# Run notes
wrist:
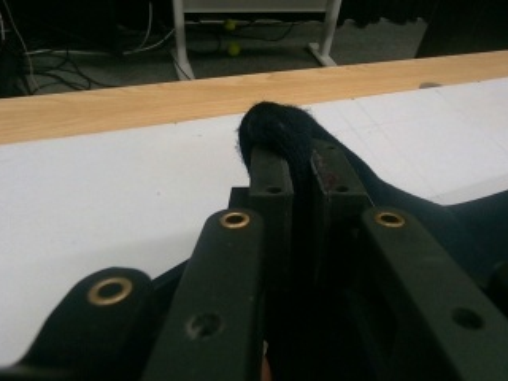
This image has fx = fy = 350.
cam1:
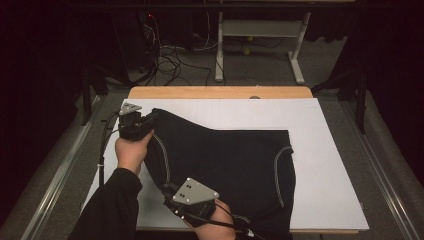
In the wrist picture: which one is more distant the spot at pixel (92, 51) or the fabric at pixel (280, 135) the spot at pixel (92, 51)
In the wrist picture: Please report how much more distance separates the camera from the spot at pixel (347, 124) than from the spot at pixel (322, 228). 267 millimetres
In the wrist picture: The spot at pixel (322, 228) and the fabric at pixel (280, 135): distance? 33 millimetres
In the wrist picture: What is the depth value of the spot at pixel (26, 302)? 212 millimetres
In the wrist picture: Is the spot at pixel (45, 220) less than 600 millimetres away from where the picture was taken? yes
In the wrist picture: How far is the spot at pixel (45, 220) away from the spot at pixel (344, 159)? 230 millimetres
